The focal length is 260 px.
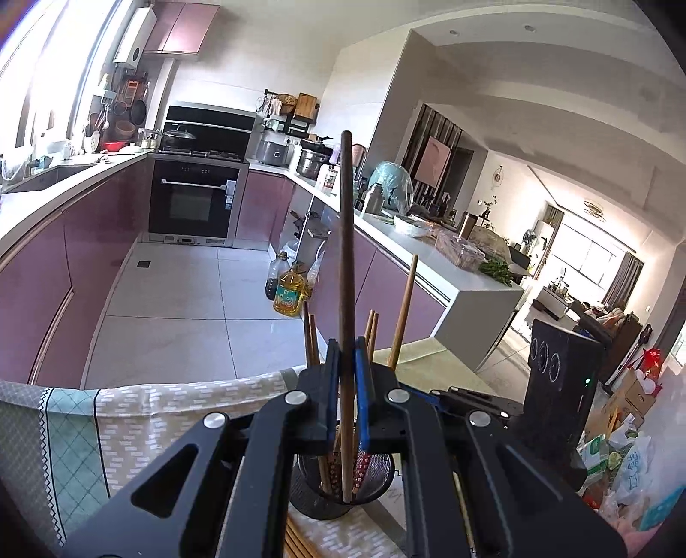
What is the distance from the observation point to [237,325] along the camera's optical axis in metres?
1.455

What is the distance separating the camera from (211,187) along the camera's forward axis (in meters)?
1.891

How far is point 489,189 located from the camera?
13.818 feet

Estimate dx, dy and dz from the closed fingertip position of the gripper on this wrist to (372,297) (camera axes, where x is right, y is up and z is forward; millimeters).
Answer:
(114, -46, 950)

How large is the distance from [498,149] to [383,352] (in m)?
4.718

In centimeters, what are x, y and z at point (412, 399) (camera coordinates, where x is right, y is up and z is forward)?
(2.2, -3.9, 7.6)

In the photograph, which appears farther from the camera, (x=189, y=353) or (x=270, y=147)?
(x=270, y=147)

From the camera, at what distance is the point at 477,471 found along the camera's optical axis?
0.157 feet

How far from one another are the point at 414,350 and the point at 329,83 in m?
2.814

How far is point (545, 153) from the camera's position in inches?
105.35

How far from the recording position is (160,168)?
1585 millimetres

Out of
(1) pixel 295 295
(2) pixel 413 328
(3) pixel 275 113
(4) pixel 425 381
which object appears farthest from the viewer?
(3) pixel 275 113

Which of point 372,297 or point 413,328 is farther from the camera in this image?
point 372,297

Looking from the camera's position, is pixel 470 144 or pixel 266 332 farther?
pixel 470 144

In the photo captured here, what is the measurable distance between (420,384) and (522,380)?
118.78 inches

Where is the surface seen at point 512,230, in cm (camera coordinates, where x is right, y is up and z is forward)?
(378.3, 107.4, 504.0)

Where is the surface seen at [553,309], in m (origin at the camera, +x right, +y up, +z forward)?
(3.666, -0.549, 3.539)

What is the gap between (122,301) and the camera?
3.903 ft

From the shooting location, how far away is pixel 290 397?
0.077 meters

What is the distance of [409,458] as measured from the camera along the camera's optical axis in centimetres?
5.5

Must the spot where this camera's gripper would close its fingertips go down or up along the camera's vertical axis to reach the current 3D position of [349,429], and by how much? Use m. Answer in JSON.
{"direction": "down", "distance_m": 0.035}

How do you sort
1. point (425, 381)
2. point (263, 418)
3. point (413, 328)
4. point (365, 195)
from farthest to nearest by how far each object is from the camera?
point (365, 195) > point (413, 328) > point (425, 381) > point (263, 418)

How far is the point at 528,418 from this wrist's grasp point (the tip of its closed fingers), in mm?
145

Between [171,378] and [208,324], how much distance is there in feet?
1.471

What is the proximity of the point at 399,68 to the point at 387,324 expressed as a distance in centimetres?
170.4

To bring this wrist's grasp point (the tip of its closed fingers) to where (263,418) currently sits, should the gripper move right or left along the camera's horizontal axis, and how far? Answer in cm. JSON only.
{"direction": "left", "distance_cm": 2.3}

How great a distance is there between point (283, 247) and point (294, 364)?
106.6cm
